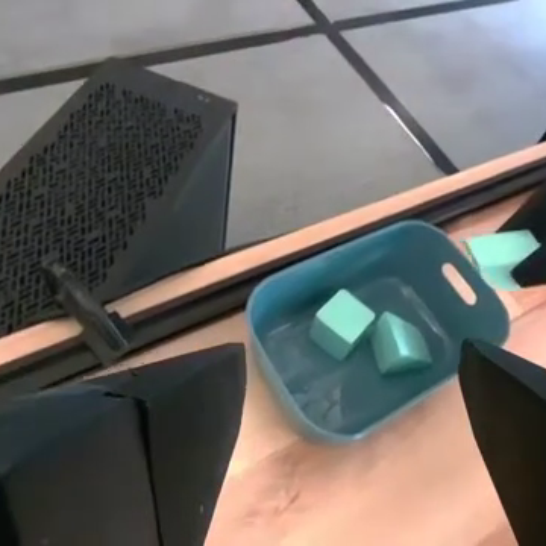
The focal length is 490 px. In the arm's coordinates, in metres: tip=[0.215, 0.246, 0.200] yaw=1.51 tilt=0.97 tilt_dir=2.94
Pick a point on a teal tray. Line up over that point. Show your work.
Teal tray: at (340, 401)
Spot straight below the gripper: (251, 517)
Gap right in the picture ≈ 0.053 m
Gap up in the picture ≈ 0.071 m
Picture right, in the arm's axes = (cos(yaw), sin(yaw)) = (cos(1.51), sin(1.51)) = (0.061, 0.998)
Picture up, in the arm's axes = (-sin(yaw), cos(yaw)) = (-0.998, 0.061)
Move = gap right × picture right + gap up × picture up = 0.053 × (0.061, 0.998) + 0.071 × (-0.998, 0.061) = (-0.068, 0.057) m
Target = tip + move = (0.215, 0.246) + (-0.068, 0.057) = (0.147, 0.303) m
Length of the move = √((-0.068)² + 0.057²) = 0.089 m
Lined up before the move (within 0.02 m)? 0.089 ≥ 0.02, so no
